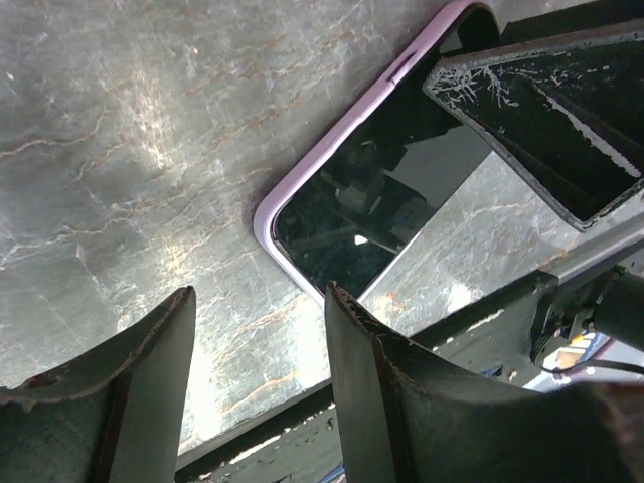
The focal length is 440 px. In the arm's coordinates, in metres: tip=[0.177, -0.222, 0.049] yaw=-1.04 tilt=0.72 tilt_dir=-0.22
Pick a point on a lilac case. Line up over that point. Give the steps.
Lilac case: pixel (429, 39)
Where the gripper would land: (210, 256)
Gap right in the picture ≈ 0.104 m
Gap up in the picture ≈ 0.086 m
Picture right, in the arm's axes = (cos(yaw), sin(yaw)) = (cos(-1.04), sin(-1.04)) = (0.506, -0.862)
Picture up, in the arm's axes = (-sin(yaw), cos(yaw)) = (0.862, 0.506)
Move = gap right * picture right + gap up * picture up = 0.104 * (0.506, -0.862) + 0.086 * (0.862, 0.506) = (0.127, -0.046) m
Goal = tip + move = (0.177, -0.222) + (0.127, -0.046) = (0.304, -0.268) m
Length of the move = sqrt(0.127^2 + (-0.046)^2) = 0.135 m
Lined up already (within 0.02 m)? 0.135 >= 0.02, so no
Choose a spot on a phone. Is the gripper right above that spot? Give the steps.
Phone: pixel (345, 211)
Where the gripper would land: (210, 256)
Gap right in the picture ≈ 0.065 m
Gap up in the picture ≈ 0.012 m
Picture right, in the arm's axes = (cos(yaw), sin(yaw)) = (cos(-1.04), sin(-1.04)) = (0.506, -0.862)
Picture up, in the arm's axes = (-sin(yaw), cos(yaw)) = (0.862, 0.506)
Move = gap right * picture right + gap up * picture up = 0.065 * (0.506, -0.862) + 0.012 * (0.862, 0.506) = (0.043, -0.050) m
Goal = tip + move = (0.177, -0.222) + (0.043, -0.050) = (0.220, -0.272) m
Length of the move = sqrt(0.043^2 + (-0.050)^2) = 0.066 m
Lined up (within 0.02 m)? 0.066 >= 0.02, so no
